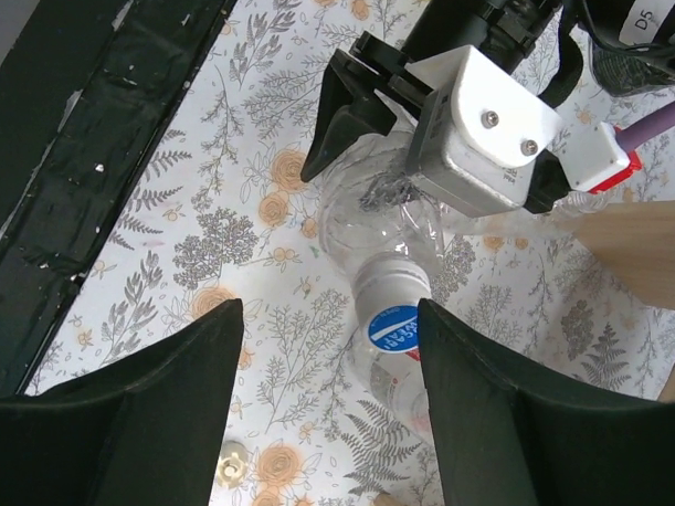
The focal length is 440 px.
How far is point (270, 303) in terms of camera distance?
414 mm

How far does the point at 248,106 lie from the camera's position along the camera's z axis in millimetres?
395

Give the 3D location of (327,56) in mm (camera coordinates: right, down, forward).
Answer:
(-10, -188, 415)

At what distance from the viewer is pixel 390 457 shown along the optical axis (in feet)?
1.531

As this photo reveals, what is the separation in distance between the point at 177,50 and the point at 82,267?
0.205 m

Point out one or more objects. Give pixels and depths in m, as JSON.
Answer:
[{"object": "loose pale cap", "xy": [235, 464], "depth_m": 0.399}, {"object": "white cap", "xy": [393, 315], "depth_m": 0.161}]

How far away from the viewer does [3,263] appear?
1.132 feet

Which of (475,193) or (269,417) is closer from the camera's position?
(475,193)

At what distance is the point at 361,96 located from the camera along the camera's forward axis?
0.647 feet

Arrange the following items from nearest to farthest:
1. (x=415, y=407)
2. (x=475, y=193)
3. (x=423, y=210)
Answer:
(x=475, y=193), (x=423, y=210), (x=415, y=407)

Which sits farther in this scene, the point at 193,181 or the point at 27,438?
the point at 193,181

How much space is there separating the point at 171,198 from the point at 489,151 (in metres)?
0.305

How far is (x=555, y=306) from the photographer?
0.524 metres

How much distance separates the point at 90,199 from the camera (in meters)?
0.363

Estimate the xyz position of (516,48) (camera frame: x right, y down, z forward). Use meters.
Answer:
(0.085, -0.097, 0.205)

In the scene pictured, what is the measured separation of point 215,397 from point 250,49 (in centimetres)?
36.0

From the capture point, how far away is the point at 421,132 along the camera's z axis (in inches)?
6.41

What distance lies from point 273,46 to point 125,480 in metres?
0.403
